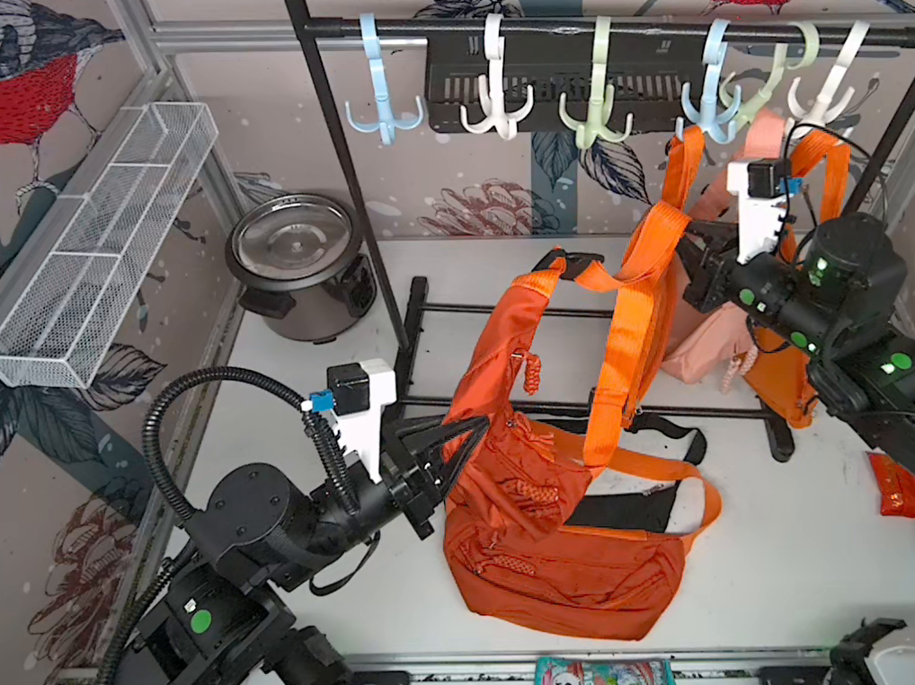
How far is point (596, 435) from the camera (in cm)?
73.9
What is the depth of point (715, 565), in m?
0.856
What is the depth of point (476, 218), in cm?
125.0
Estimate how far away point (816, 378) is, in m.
0.542
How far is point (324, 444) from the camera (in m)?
0.488
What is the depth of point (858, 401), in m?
0.509
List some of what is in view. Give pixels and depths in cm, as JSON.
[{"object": "black clothes rack", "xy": [886, 20], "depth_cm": 93.6}, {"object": "steel rice cooker", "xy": [300, 264], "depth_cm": 98.4}]
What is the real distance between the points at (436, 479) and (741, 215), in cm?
35.3
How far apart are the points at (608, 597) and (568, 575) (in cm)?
5.9
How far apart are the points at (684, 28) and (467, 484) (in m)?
0.468
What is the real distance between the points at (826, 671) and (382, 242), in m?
0.967
